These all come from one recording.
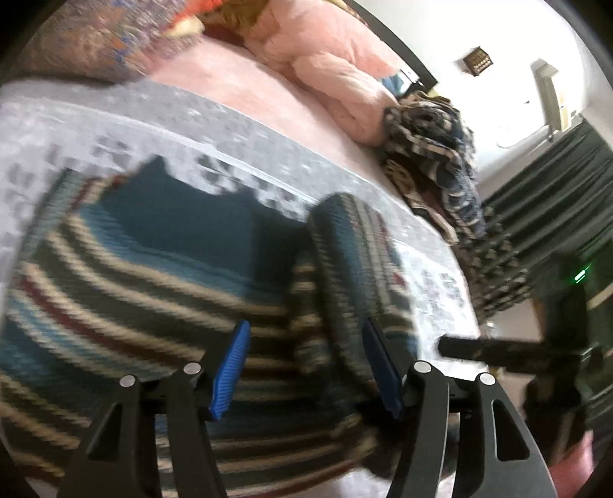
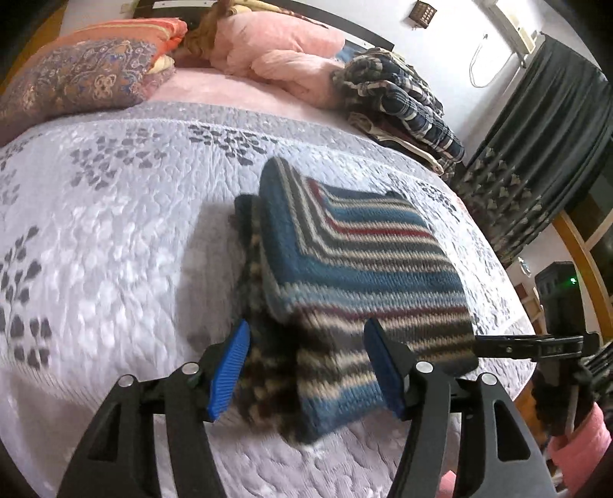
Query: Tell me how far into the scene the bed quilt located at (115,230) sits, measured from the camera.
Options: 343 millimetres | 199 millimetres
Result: 199 millimetres
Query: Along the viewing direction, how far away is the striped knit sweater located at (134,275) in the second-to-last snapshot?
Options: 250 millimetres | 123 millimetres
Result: 123 millimetres
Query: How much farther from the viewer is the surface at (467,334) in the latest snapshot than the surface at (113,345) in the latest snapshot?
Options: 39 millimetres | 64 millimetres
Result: 64 millimetres
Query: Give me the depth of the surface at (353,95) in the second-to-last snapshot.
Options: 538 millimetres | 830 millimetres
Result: 538 millimetres
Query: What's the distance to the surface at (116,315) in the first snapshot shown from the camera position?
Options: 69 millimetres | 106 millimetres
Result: 106 millimetres
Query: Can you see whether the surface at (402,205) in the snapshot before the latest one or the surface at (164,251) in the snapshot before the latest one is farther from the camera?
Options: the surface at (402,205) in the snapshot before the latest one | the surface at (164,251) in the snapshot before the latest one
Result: the surface at (402,205) in the snapshot before the latest one
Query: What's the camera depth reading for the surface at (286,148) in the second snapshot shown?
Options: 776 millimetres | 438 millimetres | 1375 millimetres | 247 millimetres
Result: 438 millimetres
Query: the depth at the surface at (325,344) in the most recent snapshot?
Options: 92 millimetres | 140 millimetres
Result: 140 millimetres
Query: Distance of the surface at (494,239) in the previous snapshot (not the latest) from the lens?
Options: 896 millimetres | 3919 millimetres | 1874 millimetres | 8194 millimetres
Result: 1874 millimetres
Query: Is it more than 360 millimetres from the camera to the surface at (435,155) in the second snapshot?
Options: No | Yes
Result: Yes
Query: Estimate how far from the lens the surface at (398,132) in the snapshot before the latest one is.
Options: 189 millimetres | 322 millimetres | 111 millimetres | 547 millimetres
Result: 547 millimetres
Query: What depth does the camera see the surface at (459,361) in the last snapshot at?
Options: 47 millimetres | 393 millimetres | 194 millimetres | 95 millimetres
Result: 194 millimetres
